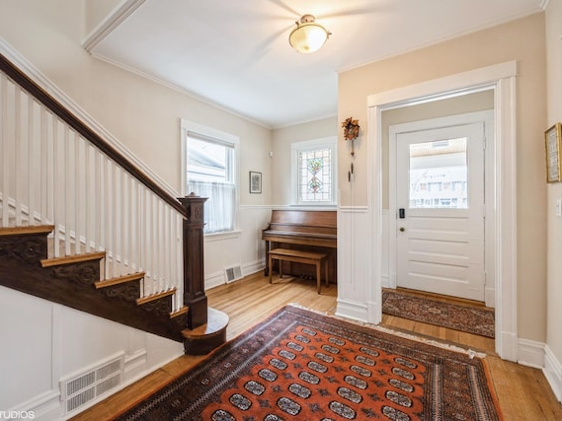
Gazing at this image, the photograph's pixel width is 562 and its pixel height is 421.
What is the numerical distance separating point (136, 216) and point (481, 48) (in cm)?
304

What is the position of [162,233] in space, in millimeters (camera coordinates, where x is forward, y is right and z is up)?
(1957, -927, -177)

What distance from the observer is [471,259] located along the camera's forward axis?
3.25 metres

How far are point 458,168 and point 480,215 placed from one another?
63 cm

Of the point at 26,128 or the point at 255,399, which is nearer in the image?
the point at 255,399

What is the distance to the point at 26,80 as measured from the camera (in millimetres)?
1272

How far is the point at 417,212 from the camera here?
358 centimetres

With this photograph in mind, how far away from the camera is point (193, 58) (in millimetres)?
2571

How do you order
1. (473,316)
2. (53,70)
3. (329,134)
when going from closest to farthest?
(53,70) < (473,316) < (329,134)

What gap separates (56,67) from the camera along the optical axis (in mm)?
2173

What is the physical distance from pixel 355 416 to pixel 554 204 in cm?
193

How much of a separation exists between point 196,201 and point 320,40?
1612 mm

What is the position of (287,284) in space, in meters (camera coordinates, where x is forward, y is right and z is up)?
(3.88, 0.09, -1.12)

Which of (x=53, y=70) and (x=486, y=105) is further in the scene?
(x=486, y=105)

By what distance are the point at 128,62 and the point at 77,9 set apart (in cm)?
52

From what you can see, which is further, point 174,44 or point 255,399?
point 174,44

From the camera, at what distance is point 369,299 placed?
2.67 m

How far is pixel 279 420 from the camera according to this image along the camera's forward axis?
4.76ft

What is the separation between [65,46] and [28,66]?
420 millimetres

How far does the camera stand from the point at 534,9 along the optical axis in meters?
1.98

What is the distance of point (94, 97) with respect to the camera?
8.05ft

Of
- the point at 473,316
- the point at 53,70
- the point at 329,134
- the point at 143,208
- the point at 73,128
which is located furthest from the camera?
the point at 329,134

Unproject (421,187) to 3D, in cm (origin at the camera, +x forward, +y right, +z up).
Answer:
(354, 189, 31)
